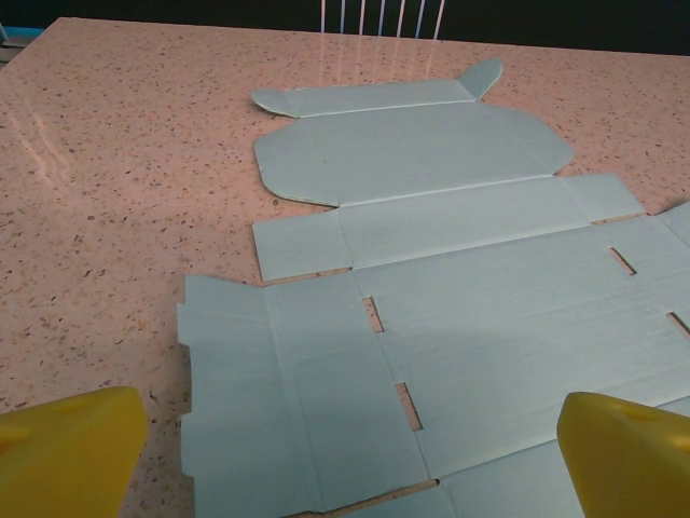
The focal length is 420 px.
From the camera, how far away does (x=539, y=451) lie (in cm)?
16.0

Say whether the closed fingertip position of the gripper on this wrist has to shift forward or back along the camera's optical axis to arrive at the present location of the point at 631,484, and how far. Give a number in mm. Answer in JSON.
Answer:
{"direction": "back", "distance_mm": 22}

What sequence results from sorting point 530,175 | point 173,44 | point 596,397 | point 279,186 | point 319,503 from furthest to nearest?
1. point 173,44
2. point 530,175
3. point 279,186
4. point 319,503
5. point 596,397

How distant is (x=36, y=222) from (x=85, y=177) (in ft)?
0.13

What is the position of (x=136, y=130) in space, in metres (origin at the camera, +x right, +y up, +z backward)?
(-0.139, 0.086, -0.278)

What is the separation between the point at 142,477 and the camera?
145 mm

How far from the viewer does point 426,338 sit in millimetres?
189

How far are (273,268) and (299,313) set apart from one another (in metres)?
0.03

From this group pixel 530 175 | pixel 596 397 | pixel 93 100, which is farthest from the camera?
pixel 93 100

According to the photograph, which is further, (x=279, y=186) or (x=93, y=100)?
(x=93, y=100)

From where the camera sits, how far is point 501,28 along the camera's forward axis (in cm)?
40.4

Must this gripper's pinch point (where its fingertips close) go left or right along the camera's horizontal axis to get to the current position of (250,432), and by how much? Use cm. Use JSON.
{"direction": "left", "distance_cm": 3.7}

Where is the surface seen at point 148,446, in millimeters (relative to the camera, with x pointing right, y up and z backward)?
(-72, -68, -152)

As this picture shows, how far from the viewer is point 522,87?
14.01 inches

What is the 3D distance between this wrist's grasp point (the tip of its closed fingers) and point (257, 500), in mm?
76

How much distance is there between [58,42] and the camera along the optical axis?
1.160 feet

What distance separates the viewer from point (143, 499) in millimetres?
141

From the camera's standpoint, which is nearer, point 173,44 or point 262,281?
point 262,281

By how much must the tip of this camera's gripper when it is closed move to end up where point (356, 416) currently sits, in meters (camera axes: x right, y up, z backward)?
(0.003, -0.028, -0.071)

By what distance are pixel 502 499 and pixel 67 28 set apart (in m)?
0.48

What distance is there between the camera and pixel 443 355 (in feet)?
0.60

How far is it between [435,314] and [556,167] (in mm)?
157

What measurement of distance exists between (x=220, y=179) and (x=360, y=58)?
7.73 inches

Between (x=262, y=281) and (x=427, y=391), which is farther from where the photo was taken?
(x=262, y=281)

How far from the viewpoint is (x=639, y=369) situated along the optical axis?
18.6 cm

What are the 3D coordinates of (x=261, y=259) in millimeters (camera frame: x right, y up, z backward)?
(-42, -1, -213)

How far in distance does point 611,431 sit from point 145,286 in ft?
0.62
